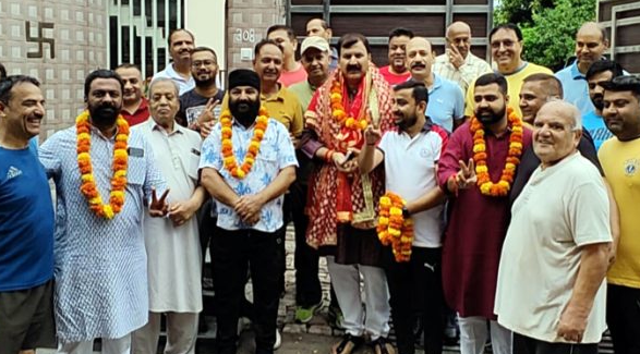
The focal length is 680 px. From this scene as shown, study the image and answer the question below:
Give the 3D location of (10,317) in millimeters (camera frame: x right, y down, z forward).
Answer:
(-1591, 723, 3498)

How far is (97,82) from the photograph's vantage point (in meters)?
3.83

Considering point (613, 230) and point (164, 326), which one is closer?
point (613, 230)

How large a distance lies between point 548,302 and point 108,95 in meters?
2.60

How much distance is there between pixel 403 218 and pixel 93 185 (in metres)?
1.90

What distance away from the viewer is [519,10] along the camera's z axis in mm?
22703

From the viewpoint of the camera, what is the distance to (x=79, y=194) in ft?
12.3

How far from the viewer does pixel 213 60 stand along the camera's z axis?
192 inches

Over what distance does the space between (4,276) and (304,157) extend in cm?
226

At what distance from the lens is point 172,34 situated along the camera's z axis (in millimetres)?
5570

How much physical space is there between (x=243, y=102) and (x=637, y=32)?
6741 mm

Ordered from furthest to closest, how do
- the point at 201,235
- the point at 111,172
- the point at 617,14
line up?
1. the point at 617,14
2. the point at 201,235
3. the point at 111,172

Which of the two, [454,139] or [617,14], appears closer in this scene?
[454,139]

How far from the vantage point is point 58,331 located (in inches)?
148

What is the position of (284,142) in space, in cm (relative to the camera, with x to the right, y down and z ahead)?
(-24, -23, 453)

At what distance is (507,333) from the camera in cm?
420

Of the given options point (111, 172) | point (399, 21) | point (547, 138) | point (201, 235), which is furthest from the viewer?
point (399, 21)

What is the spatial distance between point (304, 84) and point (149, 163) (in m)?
1.57

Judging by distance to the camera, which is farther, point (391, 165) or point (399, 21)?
point (399, 21)

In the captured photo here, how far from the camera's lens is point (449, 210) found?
434 centimetres

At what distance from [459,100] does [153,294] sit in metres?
2.55

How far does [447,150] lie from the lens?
4.19m

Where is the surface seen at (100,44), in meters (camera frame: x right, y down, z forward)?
(-3.04, -1.84, 9.47)
